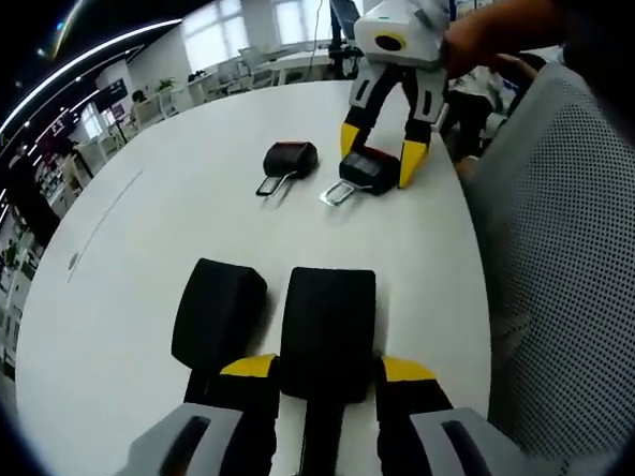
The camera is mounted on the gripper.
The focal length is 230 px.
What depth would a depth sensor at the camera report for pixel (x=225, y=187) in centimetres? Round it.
25
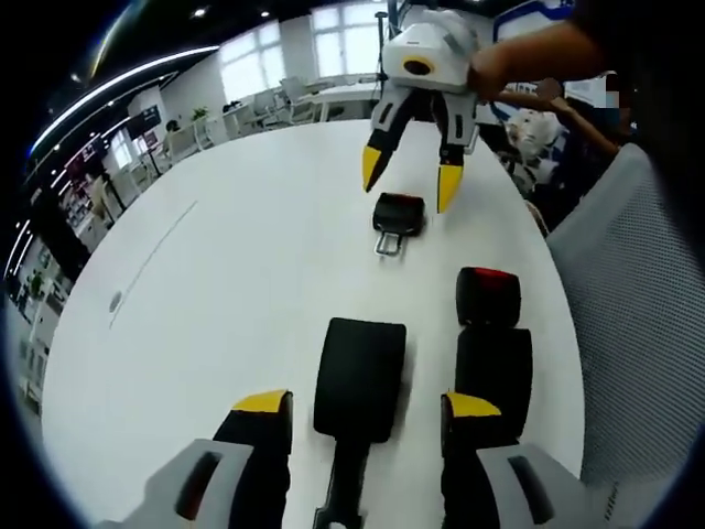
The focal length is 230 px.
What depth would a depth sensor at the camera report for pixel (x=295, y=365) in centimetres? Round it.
17
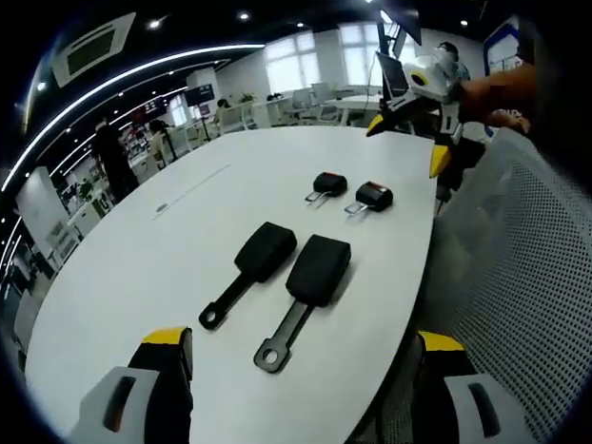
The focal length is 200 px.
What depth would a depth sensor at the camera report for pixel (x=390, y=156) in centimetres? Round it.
45
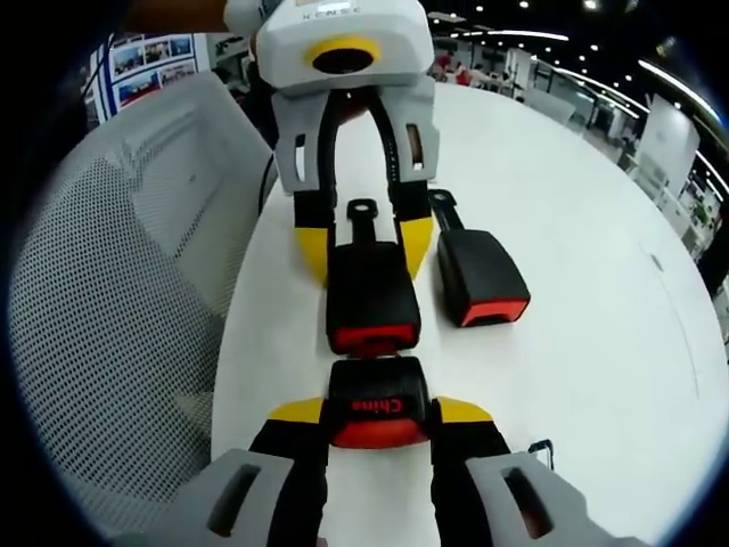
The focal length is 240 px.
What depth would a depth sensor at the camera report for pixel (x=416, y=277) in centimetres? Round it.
19
